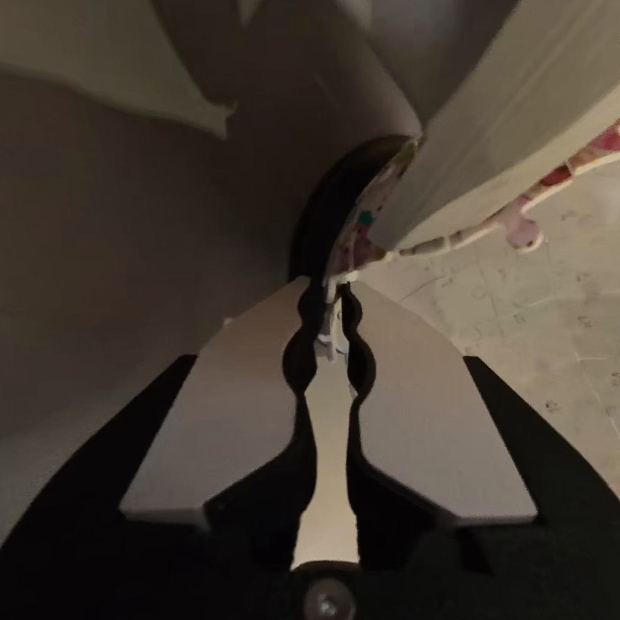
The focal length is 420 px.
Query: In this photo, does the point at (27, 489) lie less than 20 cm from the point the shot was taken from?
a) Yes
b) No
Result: a) Yes
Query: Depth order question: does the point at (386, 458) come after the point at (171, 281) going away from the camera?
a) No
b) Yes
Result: a) No
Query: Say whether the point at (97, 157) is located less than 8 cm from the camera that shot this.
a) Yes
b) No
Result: b) No
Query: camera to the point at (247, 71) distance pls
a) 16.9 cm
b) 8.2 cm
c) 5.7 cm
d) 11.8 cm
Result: d) 11.8 cm
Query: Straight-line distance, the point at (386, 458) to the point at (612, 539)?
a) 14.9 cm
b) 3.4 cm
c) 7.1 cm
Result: b) 3.4 cm
